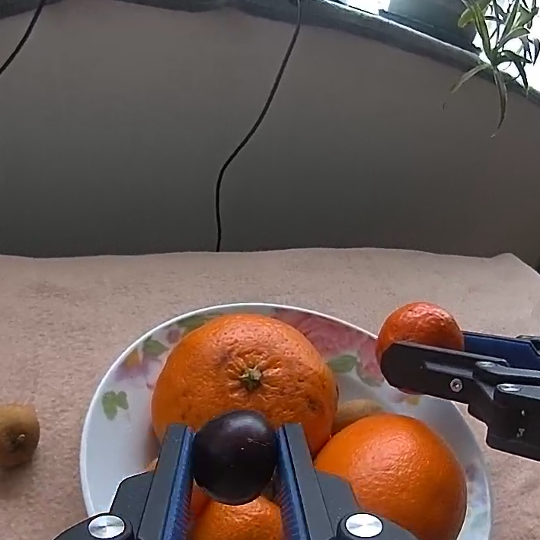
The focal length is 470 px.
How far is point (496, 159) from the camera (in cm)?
55.0
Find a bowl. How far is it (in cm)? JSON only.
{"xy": [123, 375], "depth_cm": 19.4}
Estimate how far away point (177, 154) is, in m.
0.412
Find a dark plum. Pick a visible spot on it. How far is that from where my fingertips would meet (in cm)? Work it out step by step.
Where the fingertips would meet: pixel (234, 439), depth ≈ 13.1 cm
Dark plum: pixel (234, 456), depth ≈ 11.0 cm
Forward = object depth - fingertip depth = 11.0 - 13.1 = -2.1 cm
Right of the fingertips ≈ 0.0 cm
Down from the fingertips ≈ -0.1 cm
Distance = √(forward² + right² + down²) = √((-2.1)² + 0.0² + (-0.1)²) = 2.1 cm
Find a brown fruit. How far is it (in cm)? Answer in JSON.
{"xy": [8, 436], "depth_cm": 16.8}
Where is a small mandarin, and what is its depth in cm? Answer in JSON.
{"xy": [241, 538], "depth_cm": 14.3}
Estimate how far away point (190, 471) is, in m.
0.108
